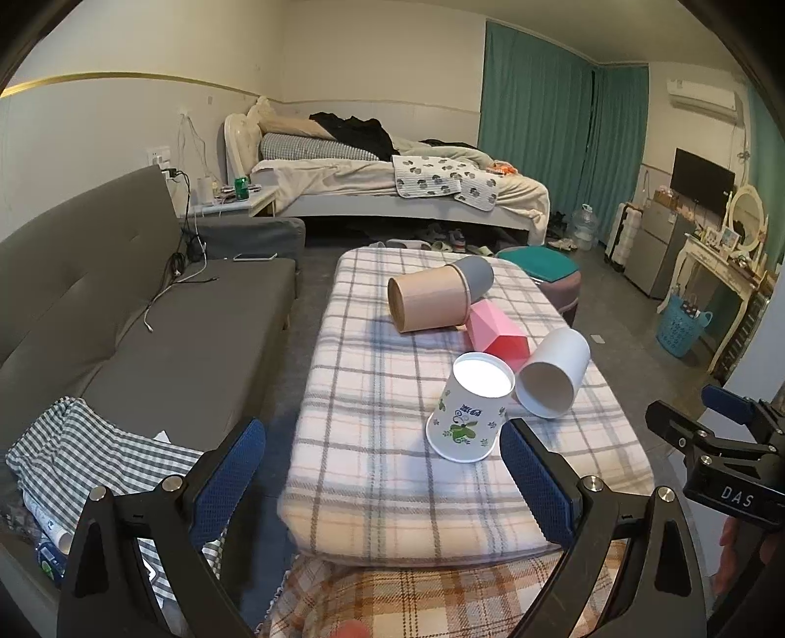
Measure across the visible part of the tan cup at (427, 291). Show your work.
Actual size ~ 7.5 cm
Edges: (423, 270), (435, 327)
Size in pixels = sqrt((435 - 423)**2 + (327 - 270)**2) = 58 px
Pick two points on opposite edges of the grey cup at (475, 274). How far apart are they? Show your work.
Actual size ~ 6.4 cm
Edges: (466, 256), (485, 292)
Size in pixels = sqrt((485 - 466)**2 + (292 - 256)**2) = 41 px
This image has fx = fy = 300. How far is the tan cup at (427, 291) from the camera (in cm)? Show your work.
Distance = focal length * actual size / size in pixels = 300 * 7.5 / 58 = 38.8 cm
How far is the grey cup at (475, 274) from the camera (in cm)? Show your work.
Distance = focal length * actual size / size in pixels = 300 * 6.4 / 41 = 46.8 cm
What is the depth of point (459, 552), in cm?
17.7
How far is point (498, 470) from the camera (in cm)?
24.2
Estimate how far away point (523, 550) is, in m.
0.17
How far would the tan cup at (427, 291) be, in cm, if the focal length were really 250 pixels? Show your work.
Distance = focal length * actual size / size in pixels = 250 * 7.5 / 58 = 32.3 cm
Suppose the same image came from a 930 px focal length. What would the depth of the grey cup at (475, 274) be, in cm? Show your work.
Distance = focal length * actual size / size in pixels = 930 * 6.4 / 41 = 145.2 cm
